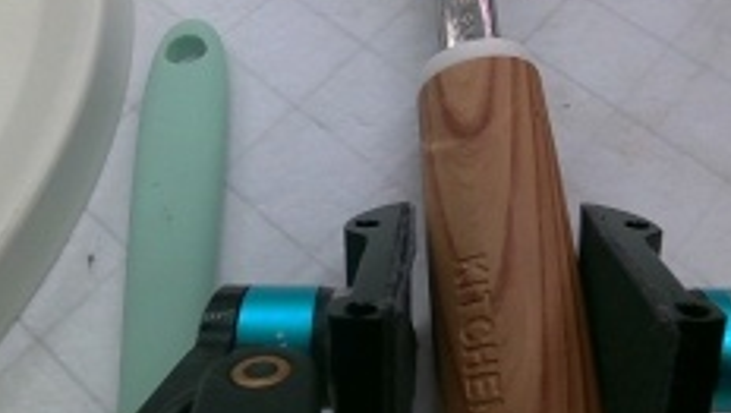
> Compute the depth of the spot at (341, 45) in camera coordinates. Answer in a sentence.
The distance from the camera to the spot at (341, 45) comes out to 13.9 cm.
> How far into the scene is the wooden handle at (496, 215), counting from the camera? Use a full sentence.
Measured from the camera, the wooden handle at (496, 215) is 8.7 cm away.
> For the spot at (713, 7) and the spot at (187, 244), whose distance to the camera is larger? Use a full sentence.
Of the spot at (713, 7) and the spot at (187, 244), the one sitting further away is the spot at (713, 7).
> Compare the depth of the mint-green utensil handle at (174, 184) and the spot at (408, 212); which is closer to the camera? Use a full sentence.
In this photo, of the mint-green utensil handle at (174, 184) and the spot at (408, 212), the one closer to the camera is the spot at (408, 212).
> How far away does the spot at (64, 137) sit from the point where this was shot? Tell me briefly.
The depth of the spot at (64, 137) is 12.1 cm.
> Does the spot at (612, 253) appear deeper in the image than the spot at (42, 389)?
Nope.
> If you stretched a string from the wooden handle at (496, 215) straight to the spot at (42, 389), how long would it be? Use a full sentence.
A straight line from the wooden handle at (496, 215) to the spot at (42, 389) would be 7.6 cm long.
